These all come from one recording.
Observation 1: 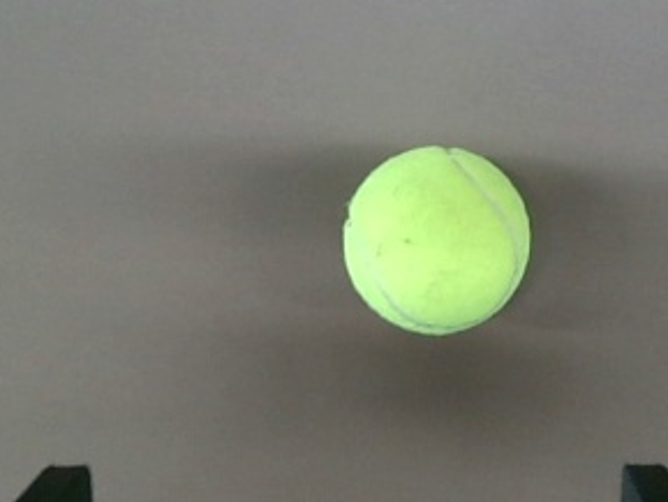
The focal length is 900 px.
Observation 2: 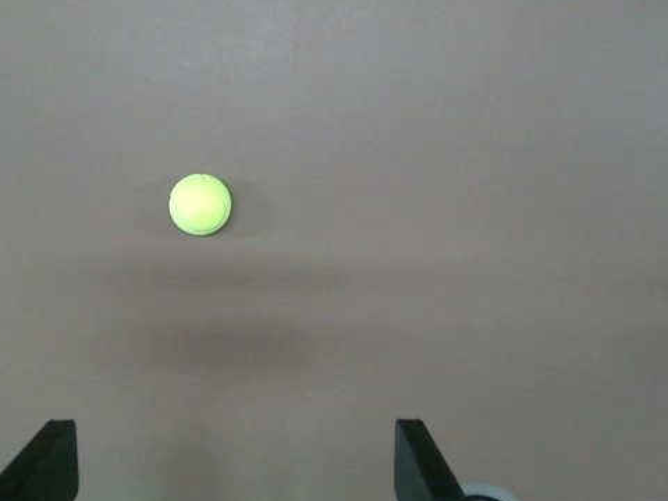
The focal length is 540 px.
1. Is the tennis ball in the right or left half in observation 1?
right
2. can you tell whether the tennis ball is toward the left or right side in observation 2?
left
